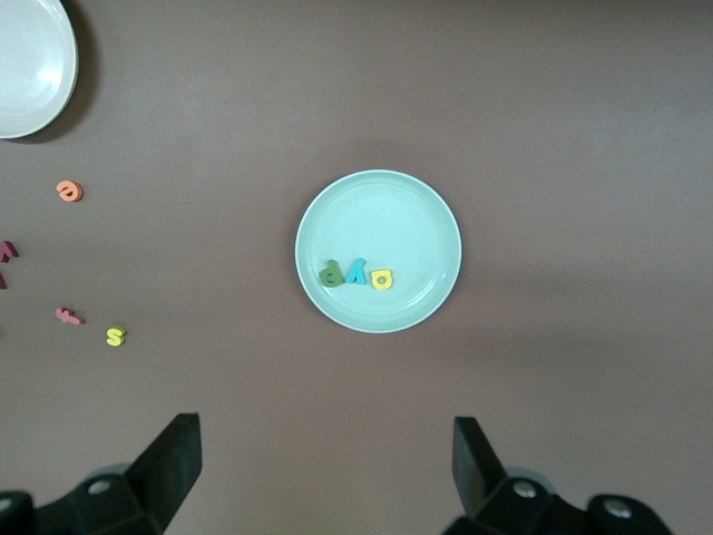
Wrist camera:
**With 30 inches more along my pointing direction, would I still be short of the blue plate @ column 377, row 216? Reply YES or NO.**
NO

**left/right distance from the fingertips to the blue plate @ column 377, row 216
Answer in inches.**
1.4 inches right

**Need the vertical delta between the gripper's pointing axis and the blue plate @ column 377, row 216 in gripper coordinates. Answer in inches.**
3.2 inches up

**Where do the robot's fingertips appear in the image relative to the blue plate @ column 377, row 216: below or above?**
below

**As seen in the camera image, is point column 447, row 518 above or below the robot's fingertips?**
below

